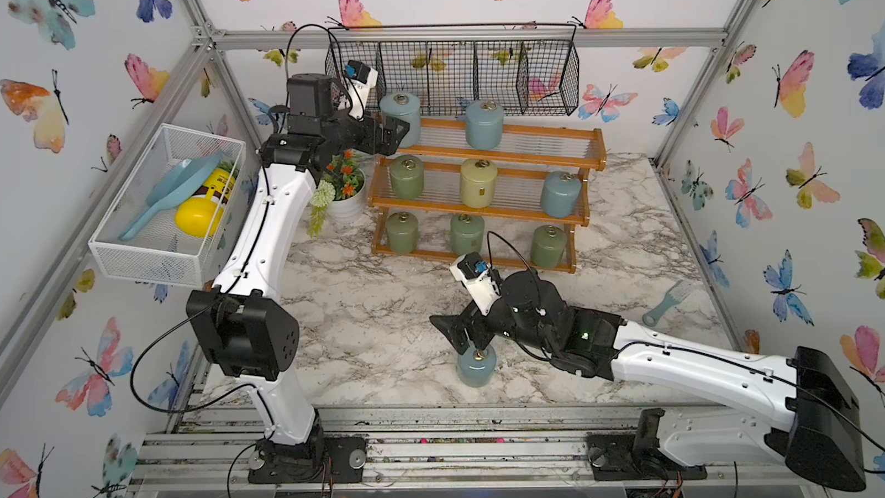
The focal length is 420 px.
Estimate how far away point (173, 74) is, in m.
0.86
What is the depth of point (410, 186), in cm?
91.9
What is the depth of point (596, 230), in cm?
108.7
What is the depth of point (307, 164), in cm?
56.0
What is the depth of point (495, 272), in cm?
70.9
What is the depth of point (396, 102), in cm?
80.4
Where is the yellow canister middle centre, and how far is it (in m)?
(478, 175), 0.881 m
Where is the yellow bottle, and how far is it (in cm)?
(200, 215), 70.9 cm
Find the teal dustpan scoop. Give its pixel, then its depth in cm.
(179, 184), 68.6 cm
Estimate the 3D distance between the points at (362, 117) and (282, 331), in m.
0.36
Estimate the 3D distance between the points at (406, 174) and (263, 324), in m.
0.50
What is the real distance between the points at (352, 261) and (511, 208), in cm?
41.0
